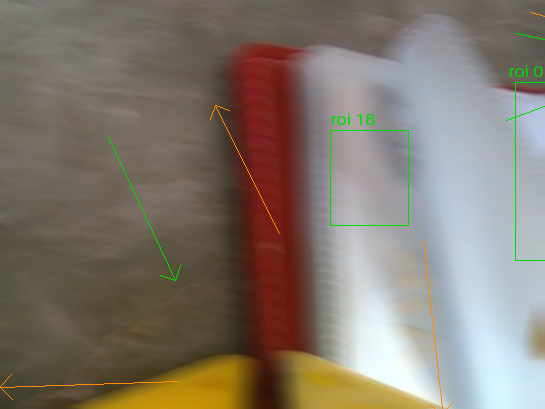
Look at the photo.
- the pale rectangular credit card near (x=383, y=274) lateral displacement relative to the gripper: right 2.6 cm
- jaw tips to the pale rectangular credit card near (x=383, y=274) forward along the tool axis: 1.8 cm
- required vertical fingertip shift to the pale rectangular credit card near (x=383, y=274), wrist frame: up 1.2 cm
